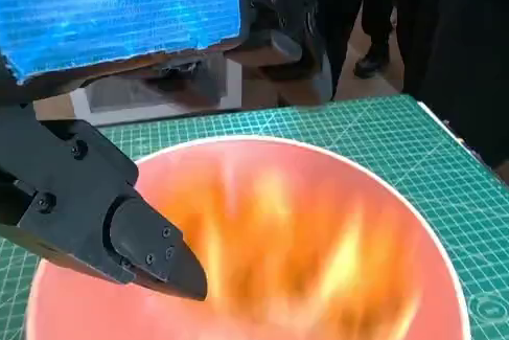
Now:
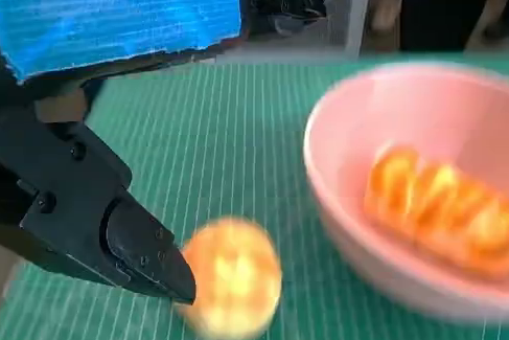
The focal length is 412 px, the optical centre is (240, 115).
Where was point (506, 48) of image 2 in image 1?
[374, 83]
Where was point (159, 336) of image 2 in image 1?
out of view
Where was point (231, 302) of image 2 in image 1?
out of view
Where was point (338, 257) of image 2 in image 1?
out of view
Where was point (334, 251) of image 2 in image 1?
out of view
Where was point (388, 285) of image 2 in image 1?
out of view
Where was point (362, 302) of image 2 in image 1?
out of view
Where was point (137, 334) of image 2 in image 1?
out of view
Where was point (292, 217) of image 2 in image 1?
out of view
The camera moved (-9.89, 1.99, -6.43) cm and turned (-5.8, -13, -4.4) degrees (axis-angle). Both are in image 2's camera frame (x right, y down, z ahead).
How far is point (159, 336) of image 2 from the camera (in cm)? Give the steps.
Match in image 1: out of view, so can't triangulate
Depth by eye ≈ 28.0 cm
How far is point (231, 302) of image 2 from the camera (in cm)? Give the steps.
Match in image 1: out of view, so can't triangulate
Depth by eye ≈ 25.2 cm
